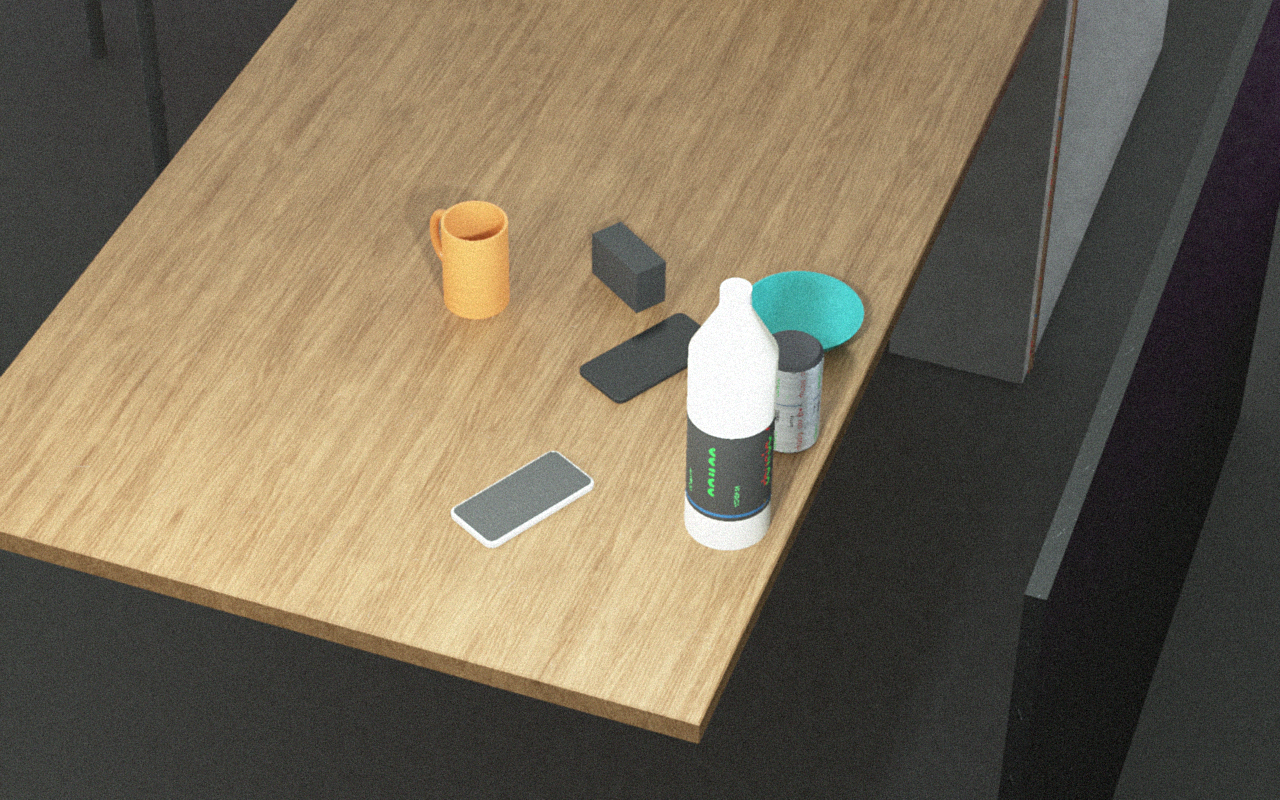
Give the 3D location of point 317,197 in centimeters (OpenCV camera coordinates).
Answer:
(-37.3, -23.4, 359.7)

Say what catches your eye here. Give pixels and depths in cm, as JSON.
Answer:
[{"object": "bottle", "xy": [730, 424], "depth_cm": 305.6}, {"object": "can", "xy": [797, 391], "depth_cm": 321.7}]

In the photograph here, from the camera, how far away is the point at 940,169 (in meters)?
3.648

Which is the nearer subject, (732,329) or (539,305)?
(732,329)

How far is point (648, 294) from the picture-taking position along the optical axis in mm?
3440

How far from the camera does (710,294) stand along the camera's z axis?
347.4cm

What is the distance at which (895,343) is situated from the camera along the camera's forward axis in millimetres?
4556

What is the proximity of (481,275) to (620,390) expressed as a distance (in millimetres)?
206

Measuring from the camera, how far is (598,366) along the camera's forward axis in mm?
3369

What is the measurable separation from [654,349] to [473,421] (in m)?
0.222

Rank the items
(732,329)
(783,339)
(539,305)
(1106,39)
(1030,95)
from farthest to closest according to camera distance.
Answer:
(1106,39), (1030,95), (539,305), (783,339), (732,329)

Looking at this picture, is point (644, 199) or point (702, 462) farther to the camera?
point (644, 199)

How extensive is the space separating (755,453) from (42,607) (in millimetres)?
1435

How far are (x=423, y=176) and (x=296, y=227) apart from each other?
0.170m

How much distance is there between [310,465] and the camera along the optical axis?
10.695 ft

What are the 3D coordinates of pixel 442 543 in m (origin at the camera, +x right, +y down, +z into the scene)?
(-0.202, 0.147, 3.175)

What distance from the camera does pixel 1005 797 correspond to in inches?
113.85

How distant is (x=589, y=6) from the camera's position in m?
3.889
